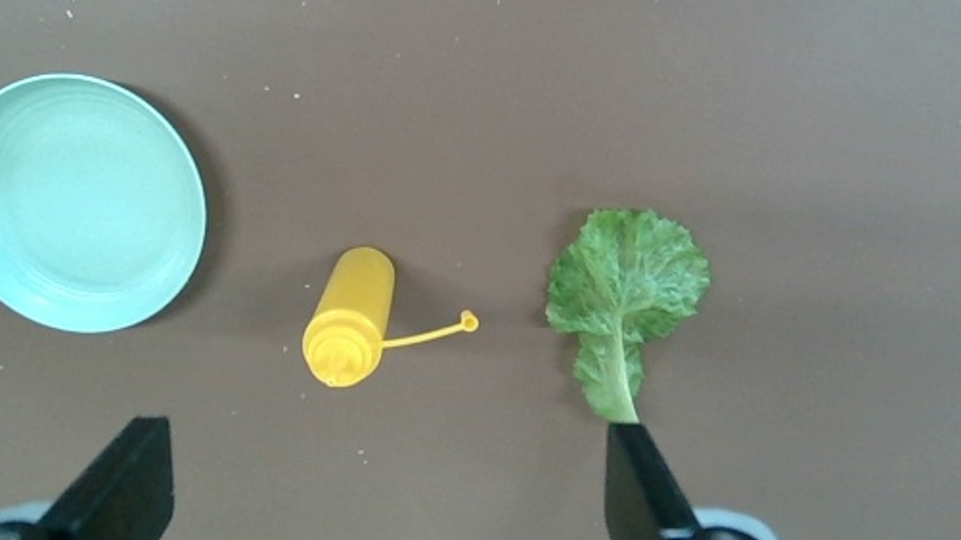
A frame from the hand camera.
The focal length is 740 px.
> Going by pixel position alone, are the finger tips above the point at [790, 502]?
yes
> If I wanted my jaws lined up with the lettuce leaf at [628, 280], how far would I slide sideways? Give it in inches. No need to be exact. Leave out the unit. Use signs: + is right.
6
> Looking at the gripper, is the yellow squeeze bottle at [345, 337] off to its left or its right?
left
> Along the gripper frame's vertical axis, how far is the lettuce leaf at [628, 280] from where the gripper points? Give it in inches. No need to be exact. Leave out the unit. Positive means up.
-3
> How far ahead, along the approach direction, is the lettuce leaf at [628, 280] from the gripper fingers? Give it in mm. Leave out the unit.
386
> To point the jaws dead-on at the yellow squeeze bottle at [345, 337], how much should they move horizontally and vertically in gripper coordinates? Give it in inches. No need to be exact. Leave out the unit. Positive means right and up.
(-2, -3)
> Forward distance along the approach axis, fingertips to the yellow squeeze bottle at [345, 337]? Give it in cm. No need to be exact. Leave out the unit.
26
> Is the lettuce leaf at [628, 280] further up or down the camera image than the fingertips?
up
